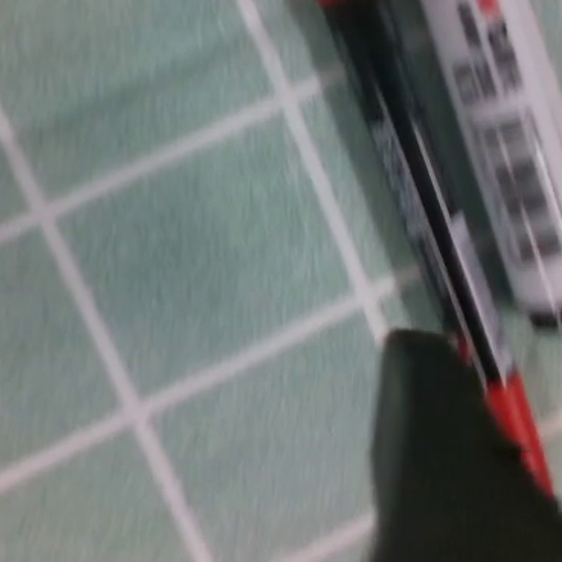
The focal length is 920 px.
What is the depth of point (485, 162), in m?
0.162
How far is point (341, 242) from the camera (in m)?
0.166
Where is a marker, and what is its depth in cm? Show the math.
Pixel: (489, 60)
Edge pixels: (448, 86), (539, 58)
Size in the image = sqrt((539 - 448)^2 + (86 - 58)^2) = 95 px
True size ≈ 1.6 cm
Depth = focal length * true size / size in the image = 920 * 1.6 / 95 = 15.5 cm
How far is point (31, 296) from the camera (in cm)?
15.6
